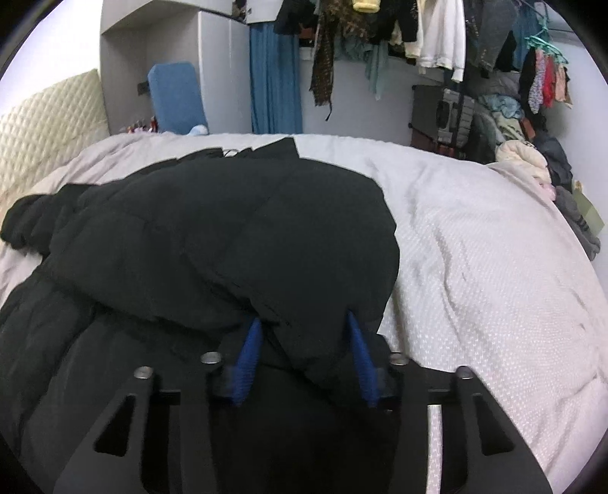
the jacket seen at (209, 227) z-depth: 0.122m
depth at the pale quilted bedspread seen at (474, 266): 0.228m
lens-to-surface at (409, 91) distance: 1.444m
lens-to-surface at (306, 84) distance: 1.557m
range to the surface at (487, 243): 0.260m
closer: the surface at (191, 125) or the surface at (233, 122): The surface at (191, 125)
